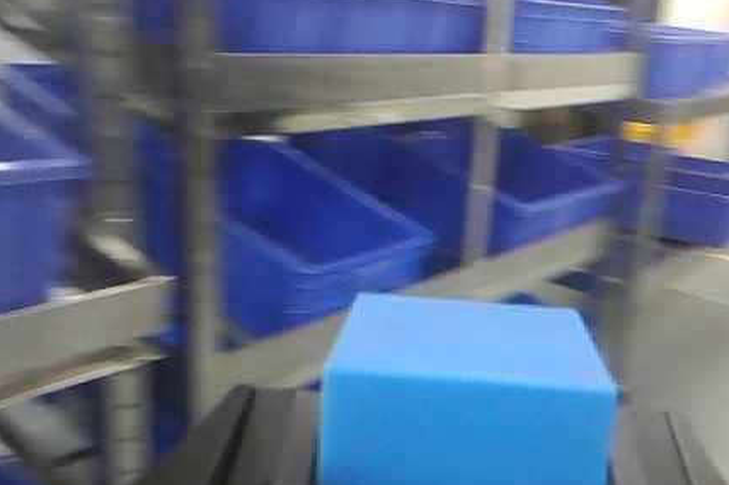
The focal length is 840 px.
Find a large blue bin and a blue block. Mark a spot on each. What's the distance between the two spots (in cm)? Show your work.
Large blue bin: at (307, 240), depth ≈ 153.2 cm
Blue block: at (469, 410), depth ≈ 9.2 cm
Difference across the image ≈ 25.9 cm
Depth difference = 153.2 - 9.2 = 144.0 cm
Total distance = √(difference across the image² + depth difference²) = √(25.9² + 144.0²) = 146.3 cm
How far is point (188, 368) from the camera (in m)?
1.103
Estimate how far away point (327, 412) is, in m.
0.092
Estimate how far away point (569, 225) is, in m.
1.977
